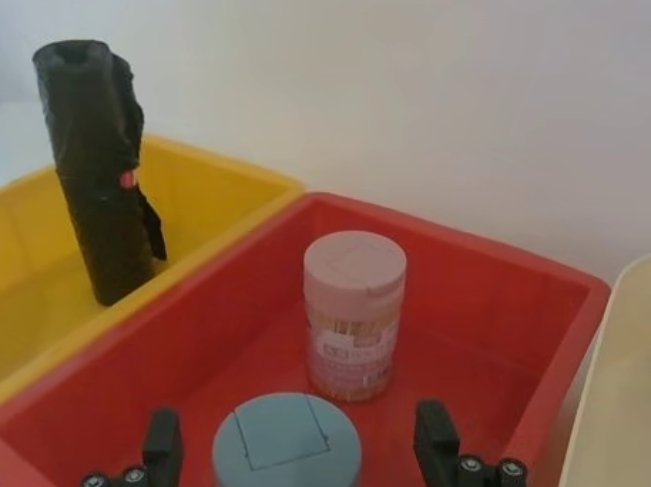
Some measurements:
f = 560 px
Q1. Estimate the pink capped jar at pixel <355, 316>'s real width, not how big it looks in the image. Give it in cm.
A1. Something like 4.6 centimeters.

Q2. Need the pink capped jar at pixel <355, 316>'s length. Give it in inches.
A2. I make the pink capped jar at pixel <355, 316> about 3.5 inches.

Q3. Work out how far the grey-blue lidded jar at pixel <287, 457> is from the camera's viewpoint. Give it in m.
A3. The camera is 0.181 meters from the grey-blue lidded jar at pixel <287, 457>.

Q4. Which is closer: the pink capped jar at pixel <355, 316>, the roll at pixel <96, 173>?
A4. The pink capped jar is the nearer one.

